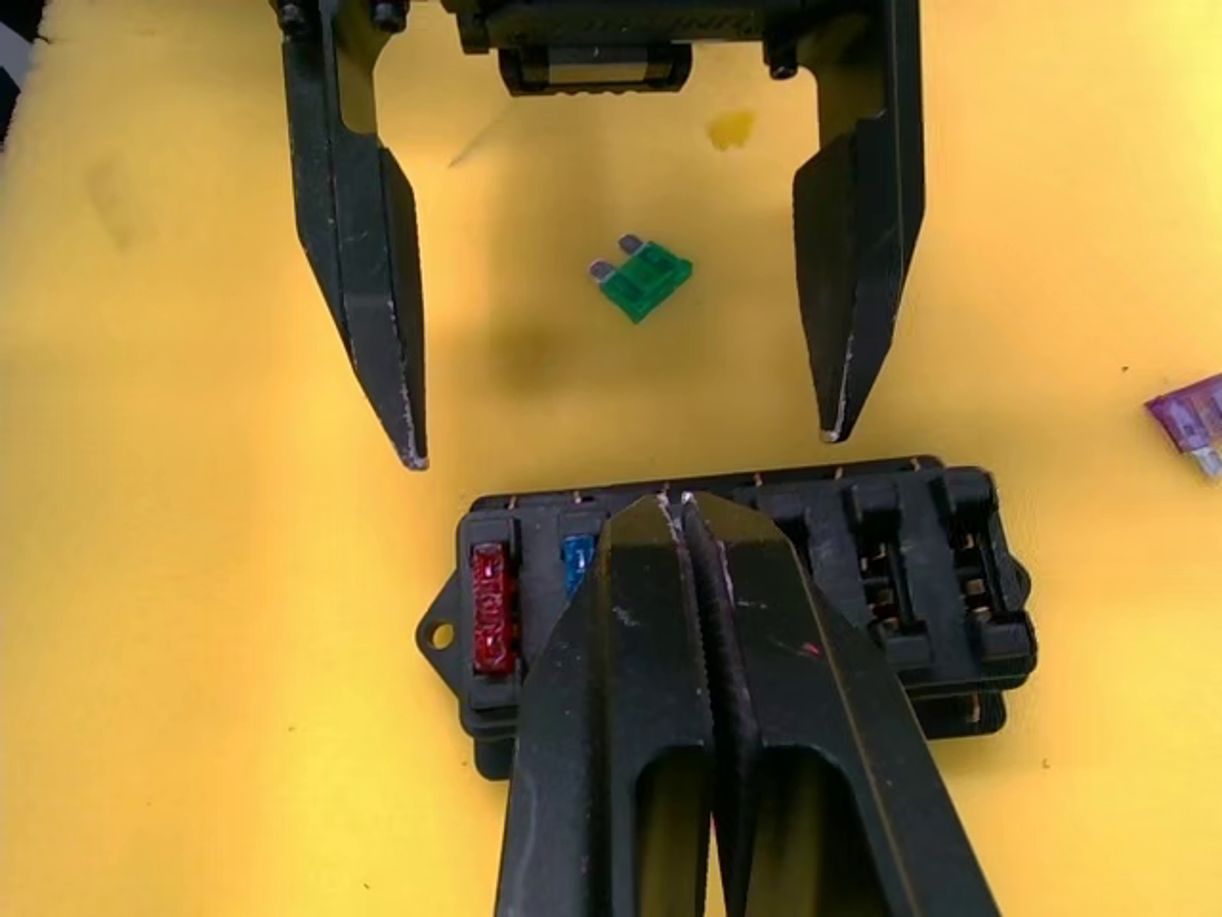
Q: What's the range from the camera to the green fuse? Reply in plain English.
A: Roughly 169 mm from the viewpoint.
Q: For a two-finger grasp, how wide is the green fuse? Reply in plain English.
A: Around 18 mm, I'd say.
